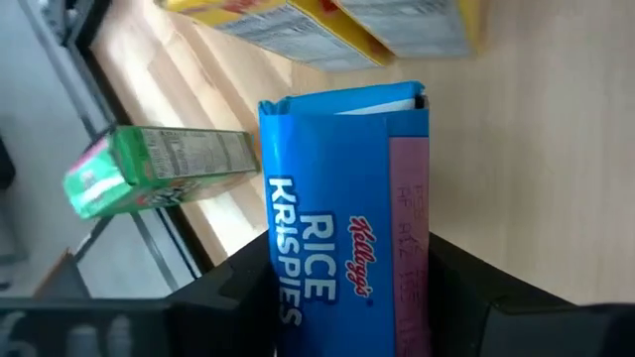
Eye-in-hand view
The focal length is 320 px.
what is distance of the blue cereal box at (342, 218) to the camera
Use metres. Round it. 0.07 m
